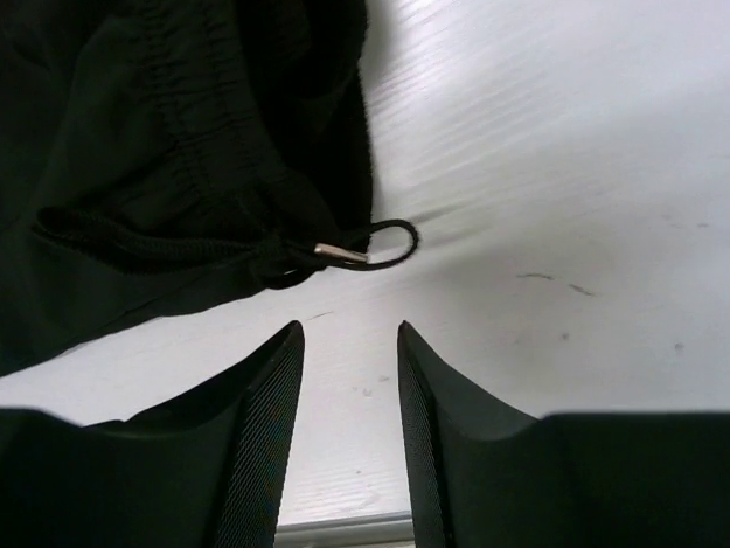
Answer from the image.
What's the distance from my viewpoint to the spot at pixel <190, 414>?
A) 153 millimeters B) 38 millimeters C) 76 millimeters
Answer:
C) 76 millimeters
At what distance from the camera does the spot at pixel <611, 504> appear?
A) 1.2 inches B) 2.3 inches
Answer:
A) 1.2 inches
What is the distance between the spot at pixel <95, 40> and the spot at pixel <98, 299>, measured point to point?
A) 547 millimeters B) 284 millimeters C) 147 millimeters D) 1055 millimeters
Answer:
C) 147 millimeters
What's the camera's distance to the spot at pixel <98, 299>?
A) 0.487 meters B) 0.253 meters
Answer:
B) 0.253 meters
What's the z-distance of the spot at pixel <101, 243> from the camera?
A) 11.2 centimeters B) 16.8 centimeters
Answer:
B) 16.8 centimeters
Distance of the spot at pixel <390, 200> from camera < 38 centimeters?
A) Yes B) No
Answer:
A) Yes
